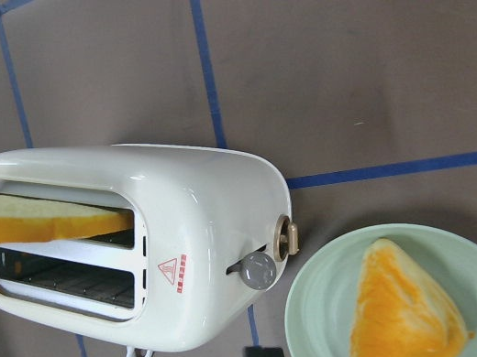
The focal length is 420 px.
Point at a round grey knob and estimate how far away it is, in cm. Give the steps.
Location: (257, 267)
Edge pixels: (244, 257), (272, 284)
Size in pixels = sqrt((272 - 244)**2 + (284 - 257)**2) = 39 px
Real size ~ 2.4 cm
Depth = focal length * real size / size in pixels = 420 * 2.4 / 39 = 25.8 cm
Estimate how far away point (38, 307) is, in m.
0.310
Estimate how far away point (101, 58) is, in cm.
43.6
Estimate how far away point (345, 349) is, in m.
0.407
